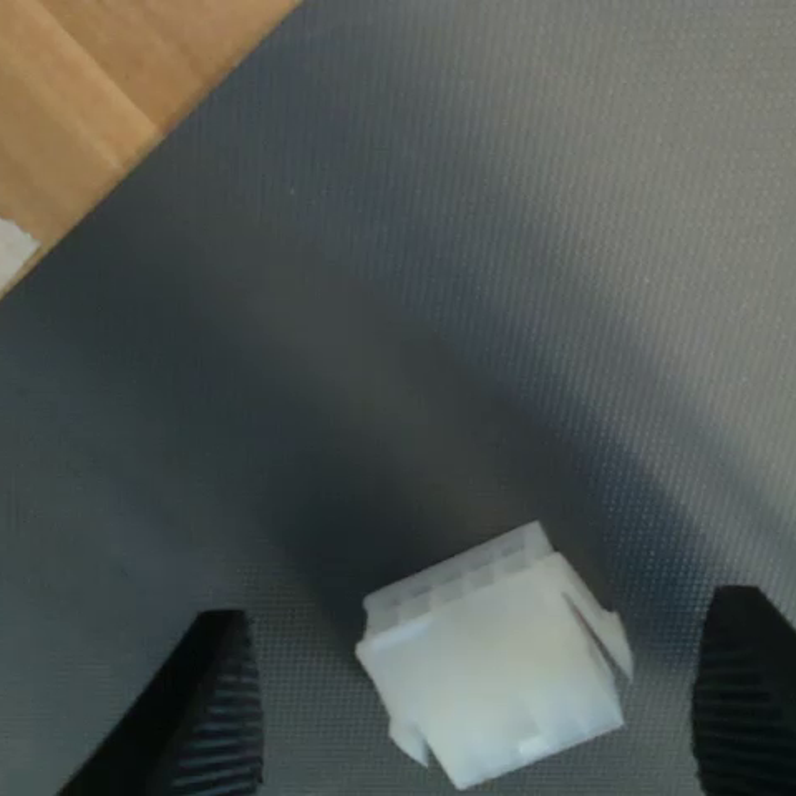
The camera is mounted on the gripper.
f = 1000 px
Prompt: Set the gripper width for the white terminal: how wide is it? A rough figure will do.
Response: ~3 cm

